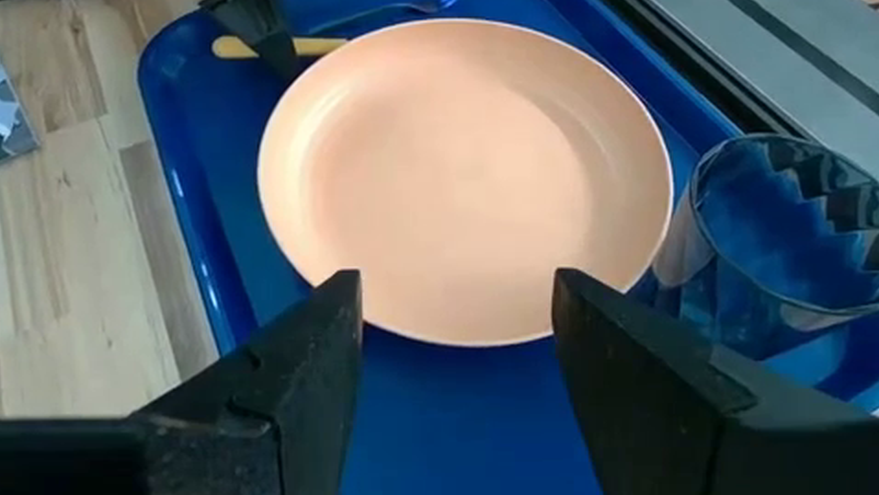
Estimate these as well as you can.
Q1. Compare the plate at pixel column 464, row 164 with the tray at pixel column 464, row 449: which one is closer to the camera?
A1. The tray

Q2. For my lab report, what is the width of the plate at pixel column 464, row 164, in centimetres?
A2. 25.1 cm

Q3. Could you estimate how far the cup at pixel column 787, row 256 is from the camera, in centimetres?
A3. 28.5 cm

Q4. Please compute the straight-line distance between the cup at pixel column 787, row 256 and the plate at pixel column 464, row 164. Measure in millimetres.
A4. 191 mm

